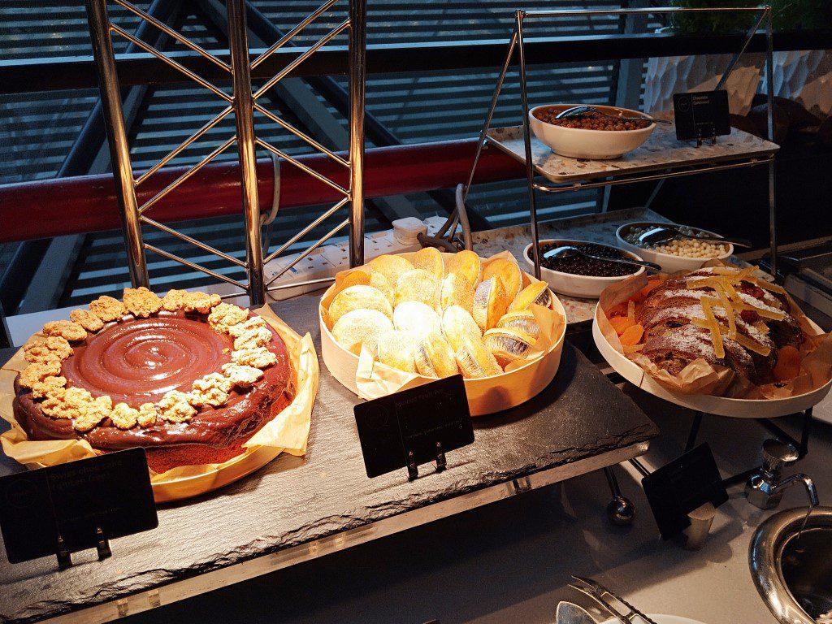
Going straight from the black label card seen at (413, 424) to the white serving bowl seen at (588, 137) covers 46.8 centimetres.
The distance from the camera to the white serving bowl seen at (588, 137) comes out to 121.2 centimetres.
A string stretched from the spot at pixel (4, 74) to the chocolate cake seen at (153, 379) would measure 45.8 centimetres.
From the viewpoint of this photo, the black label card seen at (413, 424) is 93.0 centimetres away.
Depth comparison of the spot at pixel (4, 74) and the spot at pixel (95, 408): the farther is the spot at pixel (4, 74).
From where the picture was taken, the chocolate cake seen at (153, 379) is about 97.2 centimetres away.
